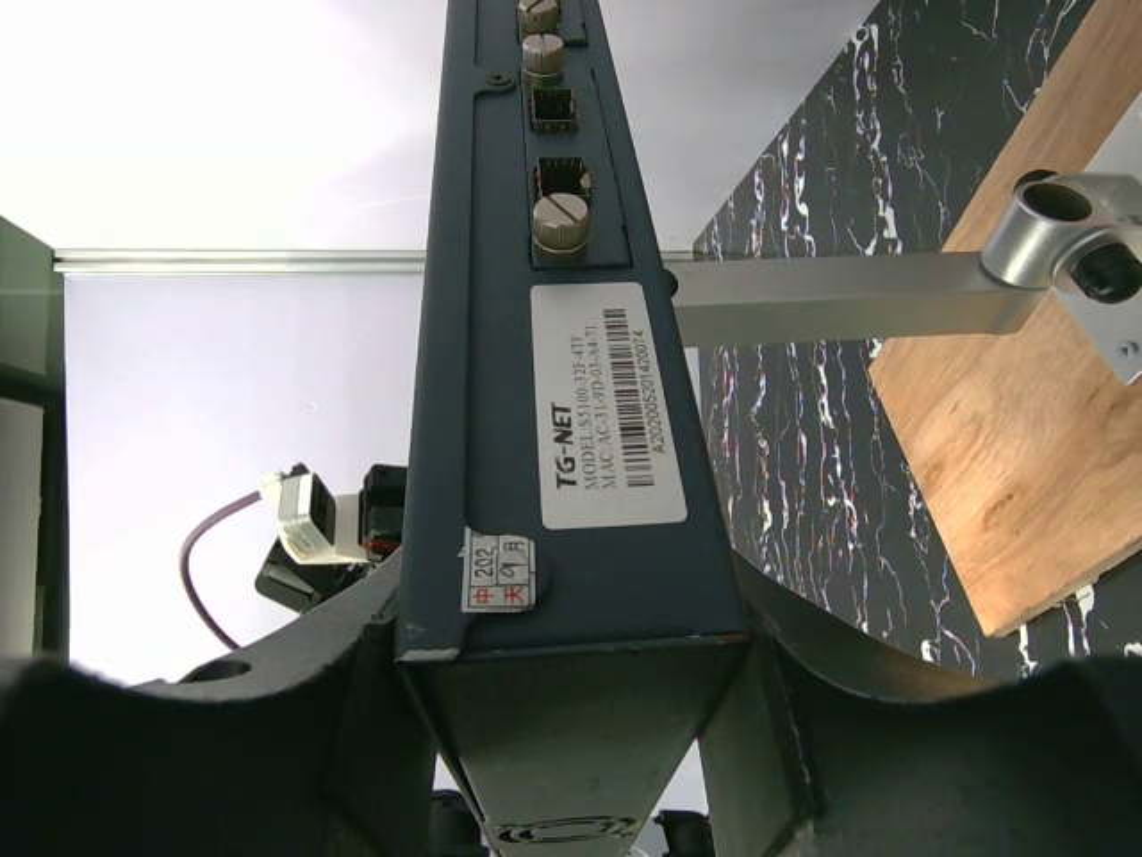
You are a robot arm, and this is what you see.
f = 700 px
**Perspective aside, which is larger in reality, the white label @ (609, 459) or the small sticker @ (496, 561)?**
the white label

**With respect to the small sticker @ (496, 561), what is the relative position of the white label @ (609, 459) along the camera's left/right, up/down and forward/back axes? A rough figure will do.**
right: 15 mm; up: 13 mm; forward: 11 mm

